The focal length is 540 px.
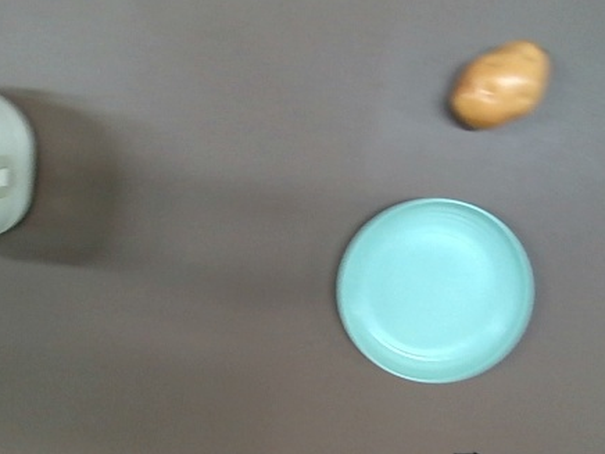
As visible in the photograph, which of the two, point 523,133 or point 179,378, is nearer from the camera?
point 523,133

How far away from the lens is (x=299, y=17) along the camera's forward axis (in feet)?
1.81

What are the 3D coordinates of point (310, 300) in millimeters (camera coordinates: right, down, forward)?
(9, 82, 588)

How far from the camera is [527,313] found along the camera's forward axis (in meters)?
0.54

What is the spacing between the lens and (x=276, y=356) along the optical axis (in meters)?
0.60

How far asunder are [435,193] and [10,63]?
47.3cm

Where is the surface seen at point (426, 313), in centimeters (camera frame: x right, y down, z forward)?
(13.3, 9.2, 56.1)

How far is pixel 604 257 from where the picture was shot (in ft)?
1.75

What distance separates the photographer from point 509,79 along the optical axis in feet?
1.58

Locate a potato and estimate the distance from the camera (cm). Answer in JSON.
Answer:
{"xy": [501, 85], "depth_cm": 48.3}

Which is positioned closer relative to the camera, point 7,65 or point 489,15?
point 489,15

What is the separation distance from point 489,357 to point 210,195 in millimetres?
346

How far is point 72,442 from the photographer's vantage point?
655 mm

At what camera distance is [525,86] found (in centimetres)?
48.0

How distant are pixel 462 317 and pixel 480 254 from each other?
6.9 cm

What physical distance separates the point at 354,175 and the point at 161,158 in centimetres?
20.8

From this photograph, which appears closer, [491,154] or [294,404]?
[491,154]

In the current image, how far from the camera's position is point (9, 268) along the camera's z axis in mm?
636
